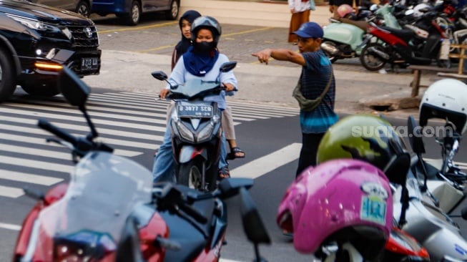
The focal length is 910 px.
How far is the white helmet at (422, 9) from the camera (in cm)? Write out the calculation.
Edges: (414, 15), (430, 5)
Actual size ≈ 40.2 cm
Apparent size = √((430 - 414)² + (15 - 5)²) = 19 px
Depth = focal length · actual size / apparent size = 910 · 40.2 / 19 = 1925.4 cm
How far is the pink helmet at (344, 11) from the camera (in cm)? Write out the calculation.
Edges: (337, 13), (351, 6)
Actual size ≈ 33.3 cm
Apparent size = √((351 - 337)² + (13 - 6)²) = 16 px
Depth = focal length · actual size / apparent size = 910 · 33.3 / 16 = 1893.9 cm
